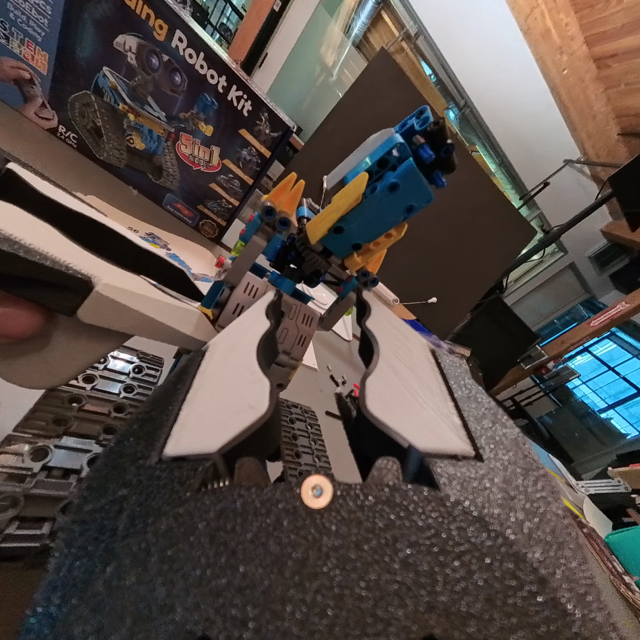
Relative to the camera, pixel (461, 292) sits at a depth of 0.533 m.
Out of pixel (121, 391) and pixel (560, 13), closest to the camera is pixel (121, 391).
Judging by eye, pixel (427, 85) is 3.427 m from the camera.
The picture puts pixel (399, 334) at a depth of 0.100 m.
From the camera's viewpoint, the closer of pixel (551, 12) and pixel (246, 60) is pixel (246, 60).
